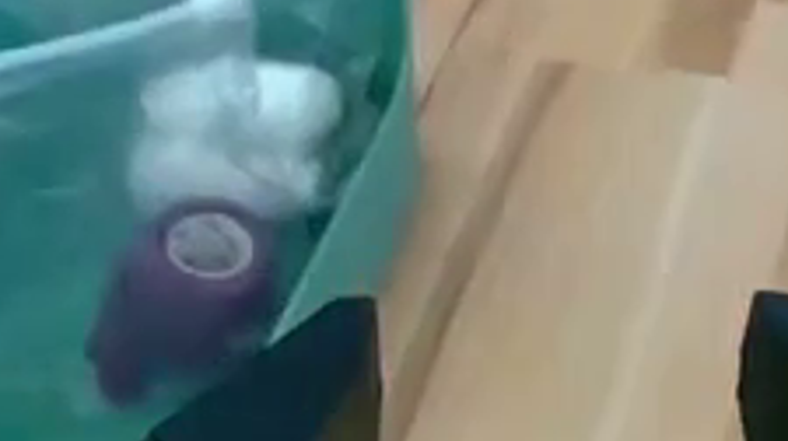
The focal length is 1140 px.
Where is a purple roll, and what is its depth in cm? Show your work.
Location: (183, 320)
Edge pixels: (91, 330), (270, 257)
Size in pixels = sqrt((270 - 91)^2 + (330 - 257)^2) = 193 px
Actual size ≈ 7.3 cm
Distance = focal length * actual size / size in pixels = 1140 * 7.3 / 193 = 43.1 cm
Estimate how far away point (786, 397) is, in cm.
9.1
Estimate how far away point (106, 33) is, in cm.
37.9
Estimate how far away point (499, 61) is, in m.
0.529
